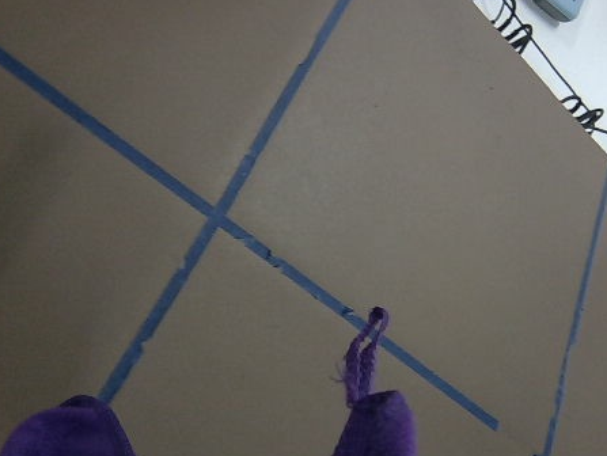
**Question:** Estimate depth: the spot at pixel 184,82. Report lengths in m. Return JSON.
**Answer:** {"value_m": 0.470}

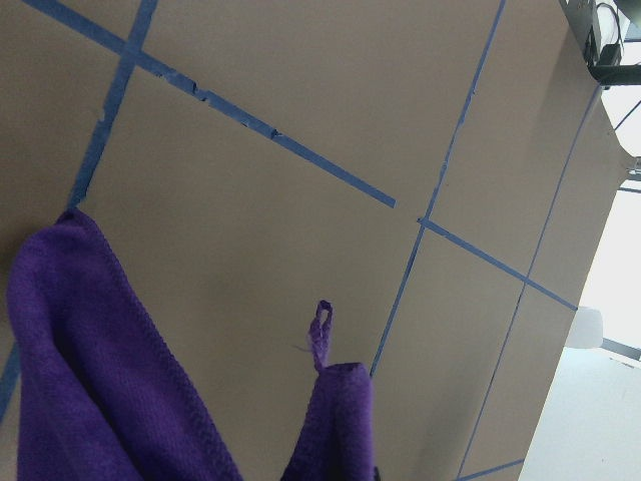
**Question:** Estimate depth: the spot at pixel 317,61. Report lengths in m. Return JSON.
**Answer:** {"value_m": 0.407}

